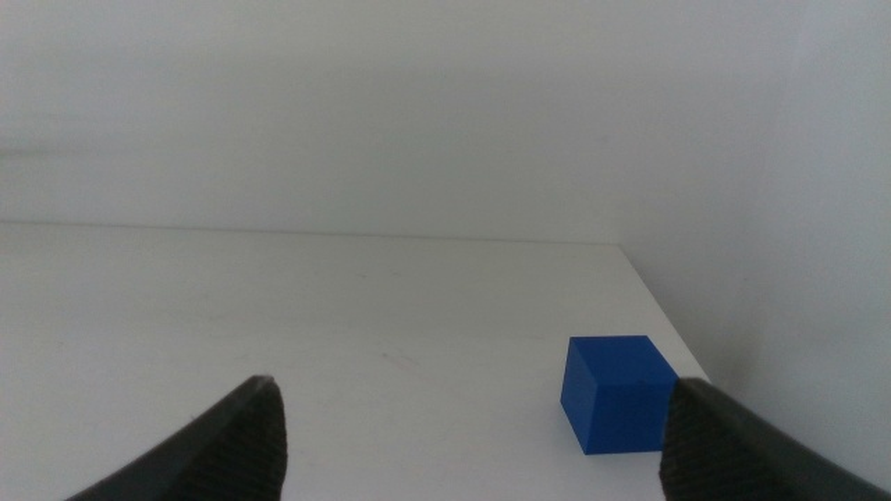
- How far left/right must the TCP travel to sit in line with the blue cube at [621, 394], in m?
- 0.091 meters to the right
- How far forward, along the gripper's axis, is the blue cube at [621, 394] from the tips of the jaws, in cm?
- 20.5 centimeters
